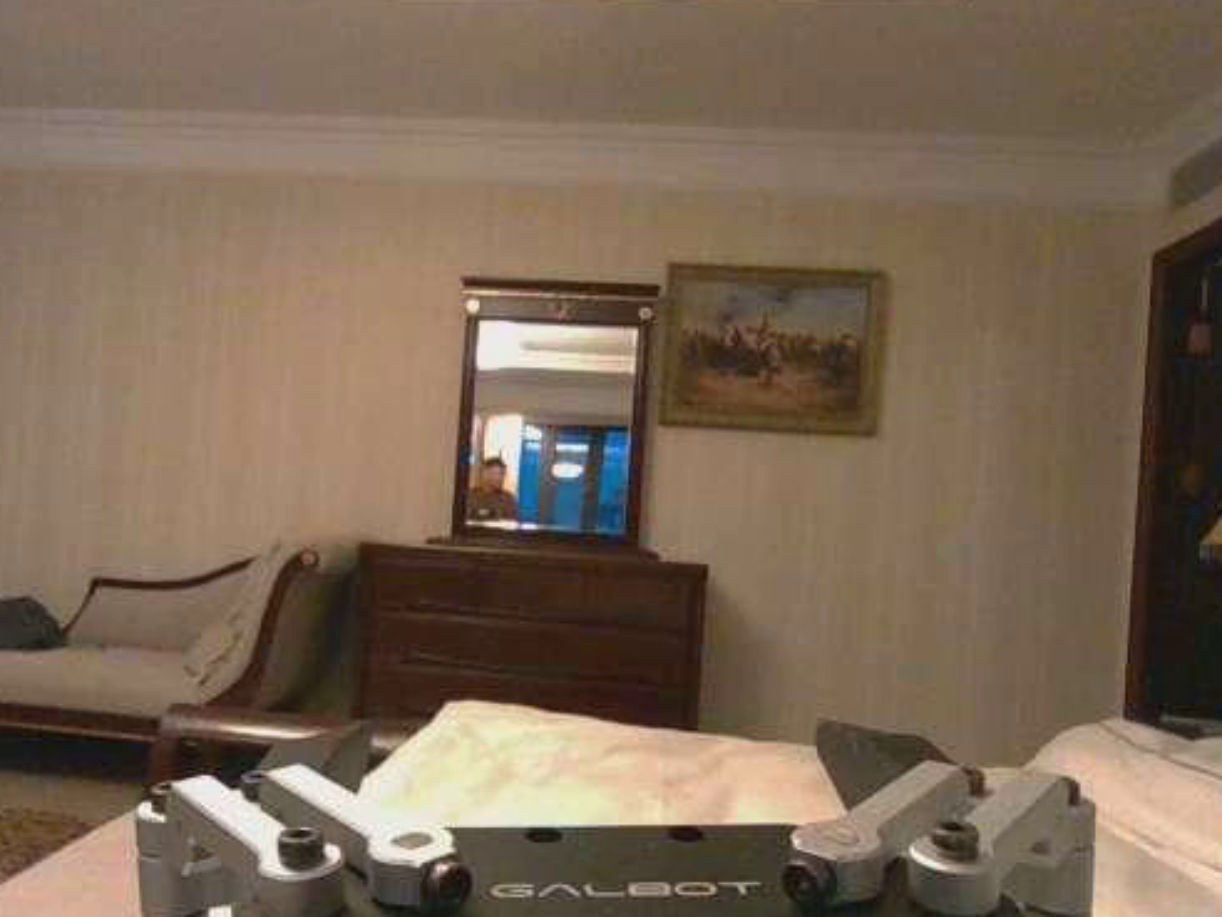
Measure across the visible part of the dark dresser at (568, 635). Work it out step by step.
Real size ≈ 109.2 cm
Opposite edges: (360, 628), (700, 641)
Apparent size = √((700 − 360)² + (641 − 628)²) = 340 px
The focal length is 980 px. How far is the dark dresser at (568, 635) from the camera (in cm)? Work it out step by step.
Depth = focal length × real size / apparent size = 980 × 109.2 / 340 = 314.8 cm
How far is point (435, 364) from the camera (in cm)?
362.8
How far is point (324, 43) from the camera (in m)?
3.069
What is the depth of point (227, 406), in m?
3.678
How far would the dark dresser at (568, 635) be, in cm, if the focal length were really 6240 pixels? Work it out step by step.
Depth = focal length × real size / apparent size = 6240 × 109.2 / 340 = 2004.1 cm
